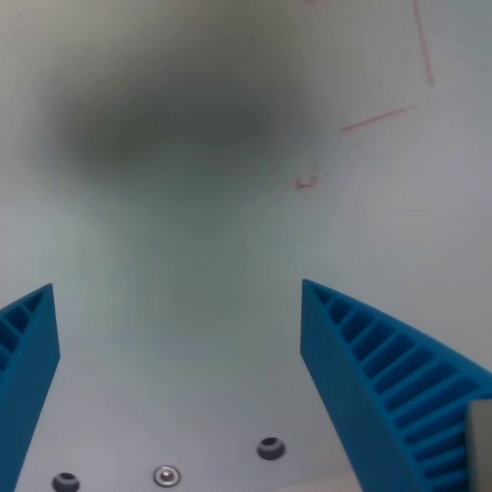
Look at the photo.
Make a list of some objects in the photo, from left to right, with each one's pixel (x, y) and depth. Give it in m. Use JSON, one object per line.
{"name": "silver metal grommet", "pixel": [164, 476], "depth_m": 0.401}
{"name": "black rubber grommet", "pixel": [269, 448], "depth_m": 0.395}

